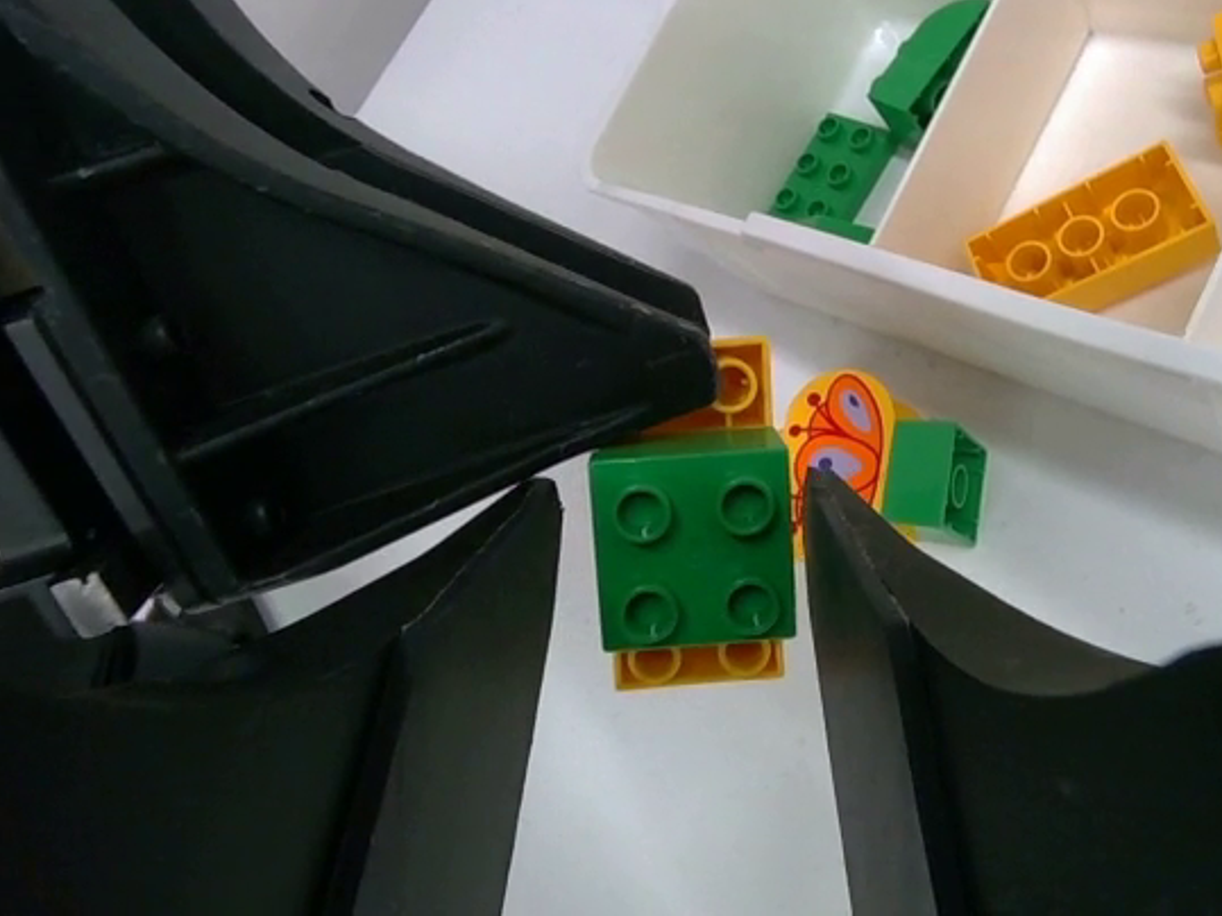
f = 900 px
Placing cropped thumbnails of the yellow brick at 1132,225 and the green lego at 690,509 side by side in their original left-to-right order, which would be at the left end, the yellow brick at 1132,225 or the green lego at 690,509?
the green lego

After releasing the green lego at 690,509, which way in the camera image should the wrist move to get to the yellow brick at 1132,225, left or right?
right

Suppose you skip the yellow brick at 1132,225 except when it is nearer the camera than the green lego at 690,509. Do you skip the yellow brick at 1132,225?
yes

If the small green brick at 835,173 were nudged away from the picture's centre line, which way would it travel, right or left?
right

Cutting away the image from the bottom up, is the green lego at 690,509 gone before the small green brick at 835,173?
yes

